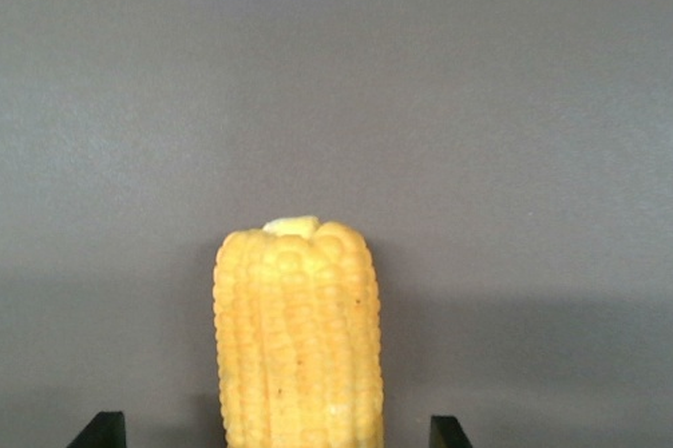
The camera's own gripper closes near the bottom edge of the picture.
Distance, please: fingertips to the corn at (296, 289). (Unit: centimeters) about 5.2cm
